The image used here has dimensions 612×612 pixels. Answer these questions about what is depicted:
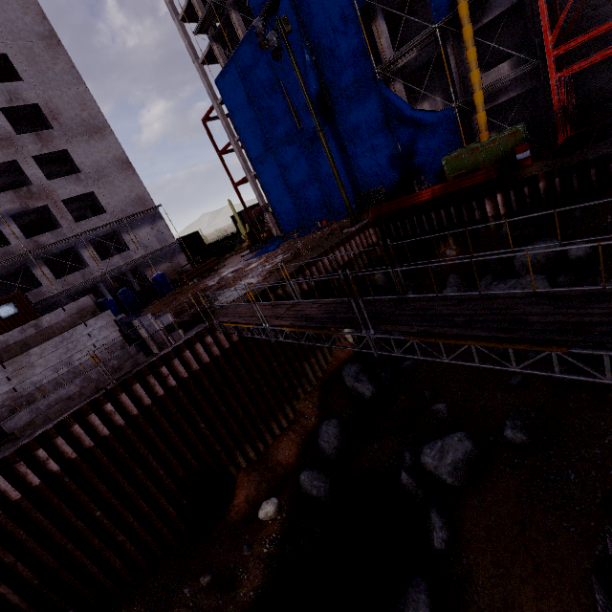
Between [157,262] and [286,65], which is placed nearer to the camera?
[286,65]

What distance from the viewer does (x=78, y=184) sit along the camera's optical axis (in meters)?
29.1

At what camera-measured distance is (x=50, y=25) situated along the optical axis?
2792 cm

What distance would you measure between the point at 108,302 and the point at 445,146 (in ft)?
95.6

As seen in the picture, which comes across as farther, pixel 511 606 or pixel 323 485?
pixel 323 485

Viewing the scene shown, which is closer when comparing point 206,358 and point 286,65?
point 206,358

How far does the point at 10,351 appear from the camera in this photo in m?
9.71

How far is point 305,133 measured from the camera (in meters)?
25.5

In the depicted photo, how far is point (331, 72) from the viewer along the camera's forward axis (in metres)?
21.4

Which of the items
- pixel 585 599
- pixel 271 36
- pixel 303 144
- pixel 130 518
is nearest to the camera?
pixel 585 599

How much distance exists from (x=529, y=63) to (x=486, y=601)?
2116 cm

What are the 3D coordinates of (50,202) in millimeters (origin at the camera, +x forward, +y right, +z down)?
(27734, -23184, -9404)

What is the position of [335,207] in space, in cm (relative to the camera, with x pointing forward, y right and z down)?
(2744, 262, -887)

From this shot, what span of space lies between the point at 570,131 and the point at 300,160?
1867 cm

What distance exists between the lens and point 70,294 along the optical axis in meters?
28.5

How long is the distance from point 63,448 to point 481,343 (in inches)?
468

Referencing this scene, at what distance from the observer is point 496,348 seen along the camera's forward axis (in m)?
10.1

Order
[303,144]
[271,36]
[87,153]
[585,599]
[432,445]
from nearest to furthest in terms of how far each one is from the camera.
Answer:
1. [585,599]
2. [432,445]
3. [271,36]
4. [303,144]
5. [87,153]

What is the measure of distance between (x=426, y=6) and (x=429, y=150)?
10.5m

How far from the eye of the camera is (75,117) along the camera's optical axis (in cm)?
2895

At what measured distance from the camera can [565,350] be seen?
383 cm

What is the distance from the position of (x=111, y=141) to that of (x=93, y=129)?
1626 millimetres

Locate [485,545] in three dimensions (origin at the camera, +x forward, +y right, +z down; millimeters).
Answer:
(7180, 4207, 5620)
